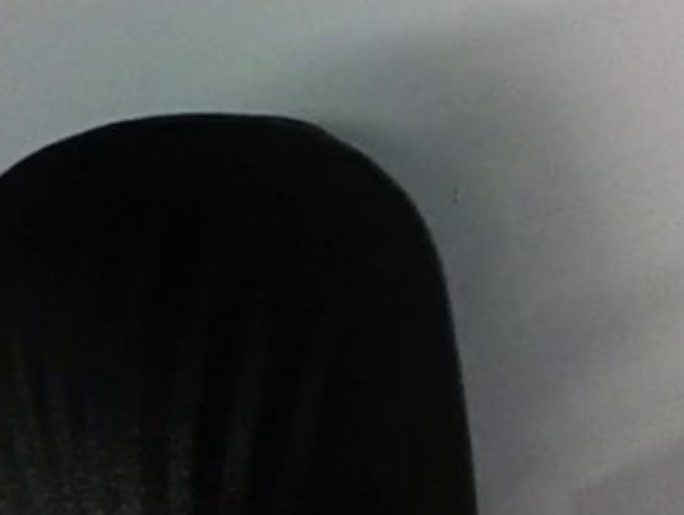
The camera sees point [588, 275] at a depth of 12.5 cm.
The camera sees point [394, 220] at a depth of 8.7 cm.
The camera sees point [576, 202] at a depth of 12.6 cm.
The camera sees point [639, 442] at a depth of 12.5 cm.
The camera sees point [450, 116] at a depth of 12.0 cm.
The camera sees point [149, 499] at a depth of 7.1 cm.
